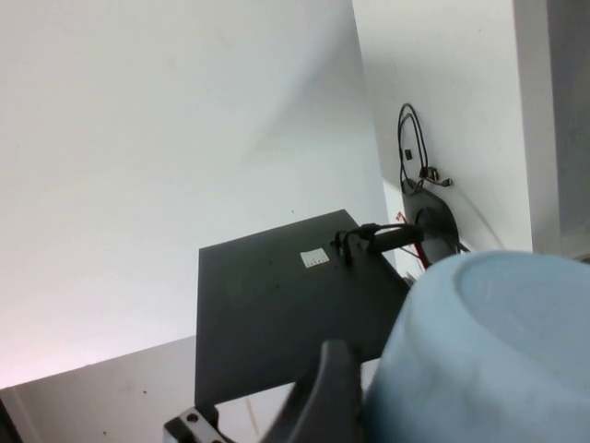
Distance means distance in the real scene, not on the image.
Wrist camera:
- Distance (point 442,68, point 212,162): 0.521 metres
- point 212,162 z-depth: 1.078 metres
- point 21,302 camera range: 1.145 metres
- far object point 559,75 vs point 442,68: point 442,68
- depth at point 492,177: 0.623 metres
